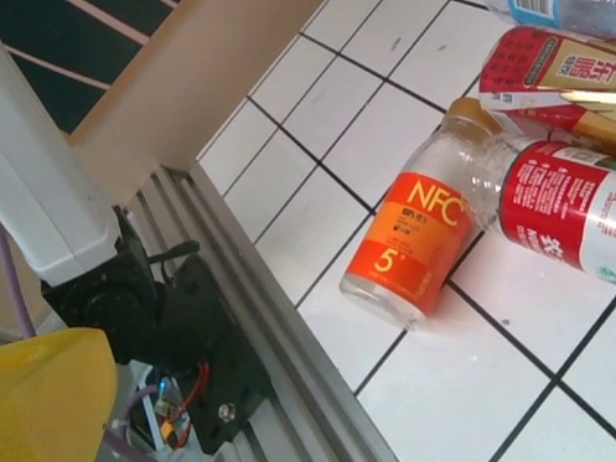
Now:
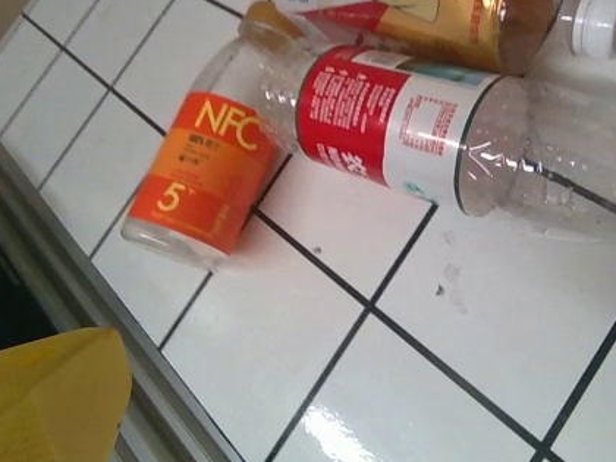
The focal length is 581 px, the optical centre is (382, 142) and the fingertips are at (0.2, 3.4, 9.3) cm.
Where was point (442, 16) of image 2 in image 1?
out of view
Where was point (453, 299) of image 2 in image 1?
out of view
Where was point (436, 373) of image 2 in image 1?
out of view
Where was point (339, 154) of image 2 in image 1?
[538, 236]
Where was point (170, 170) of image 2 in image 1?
[386, 237]
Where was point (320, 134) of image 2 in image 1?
[522, 217]
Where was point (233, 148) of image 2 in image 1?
[438, 223]
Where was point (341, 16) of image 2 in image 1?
[540, 116]
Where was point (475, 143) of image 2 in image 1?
out of view
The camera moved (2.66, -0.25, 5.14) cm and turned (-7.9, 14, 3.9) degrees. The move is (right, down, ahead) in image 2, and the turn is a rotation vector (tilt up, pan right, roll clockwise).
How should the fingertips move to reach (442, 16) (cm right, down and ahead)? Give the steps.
Same point in image 1: out of view, so can't triangulate
Depth ≈ 26.2 cm
Right of the camera = (x - centre x) × depth / focal length = (442 - 382) × 26.2 / 581 = 2.7 cm
Down from the camera = (y - centre y) × depth / focal length = (16 - 142) × 26.2 / 581 = -5.7 cm
From the fingertips = (right, down, depth) - fingertips = (2.7, -5.7, 26.2) - (0.2, 3.4, 9.3) = (2.5, -9.1, 16.9) cm
Between the fingers? no
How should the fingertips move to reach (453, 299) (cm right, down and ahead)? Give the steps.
Same point in image 1: out of view, so can't triangulate
Depth ≈ 26.8 cm
Right of the camera = (x - centre x) × depth / focal length = (453 - 382) × 26.8 / 581 = 3.3 cm
Down from the camera = (y - centre y) × depth / focal length = (299 - 142) × 26.8 / 581 = 7.2 cm
From the fingertips = (right, down, depth) - fingertips = (3.3, 7.2, 26.8) - (0.2, 3.4, 9.3) = (3.1, 3.8, 17.5) cm
Between the fingers? no
